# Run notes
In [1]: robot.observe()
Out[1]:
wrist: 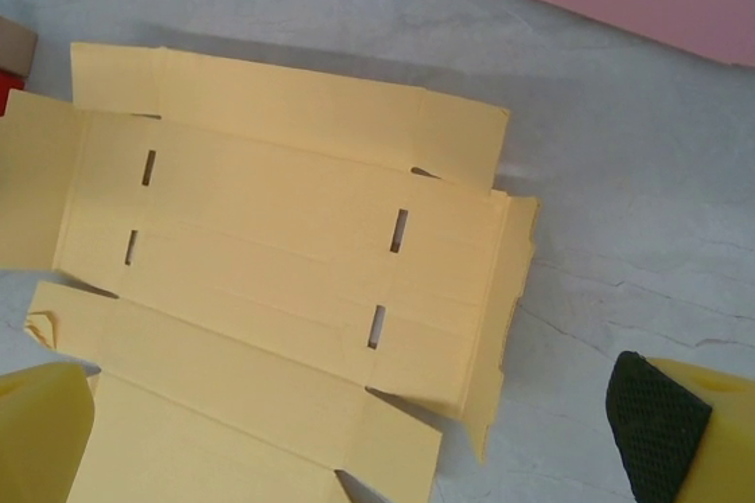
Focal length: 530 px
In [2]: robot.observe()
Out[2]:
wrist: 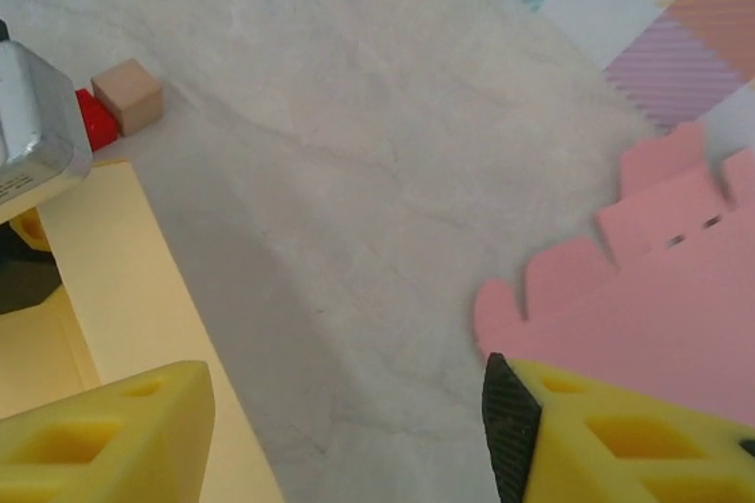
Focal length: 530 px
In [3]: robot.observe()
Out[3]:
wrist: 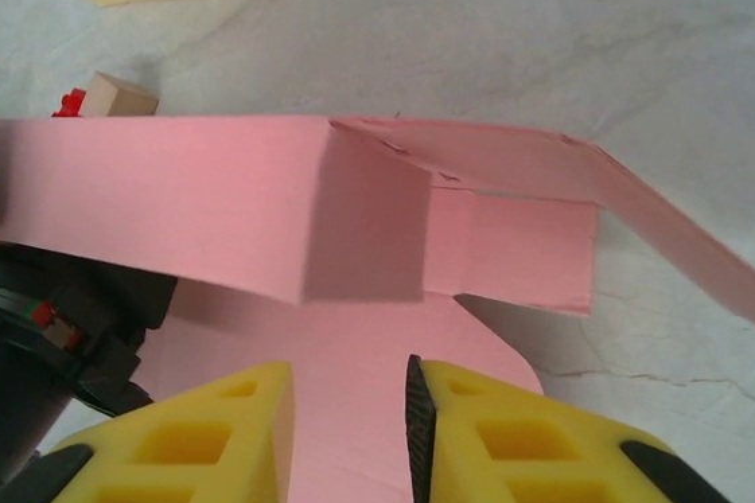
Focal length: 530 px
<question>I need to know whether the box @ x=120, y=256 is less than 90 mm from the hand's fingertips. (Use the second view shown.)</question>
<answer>No.</answer>
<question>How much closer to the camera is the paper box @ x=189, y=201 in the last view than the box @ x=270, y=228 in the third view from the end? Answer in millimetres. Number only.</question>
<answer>141</answer>
